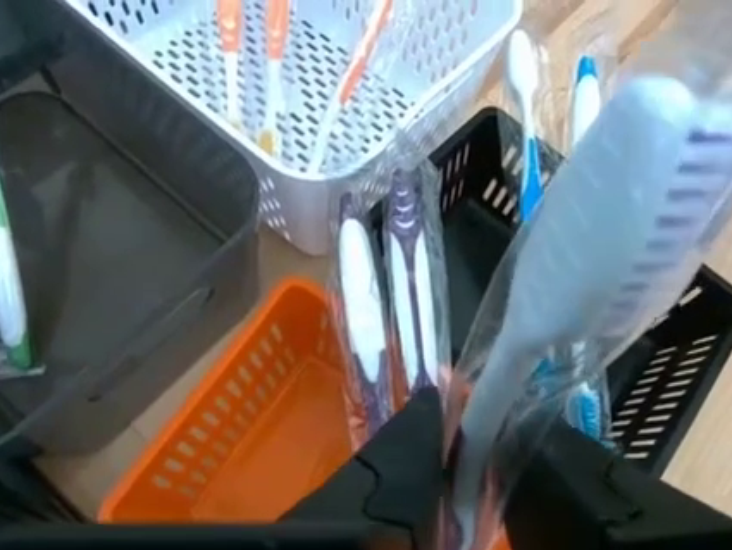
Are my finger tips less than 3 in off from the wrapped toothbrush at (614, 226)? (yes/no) Yes.
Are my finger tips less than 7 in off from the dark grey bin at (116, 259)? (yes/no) No.
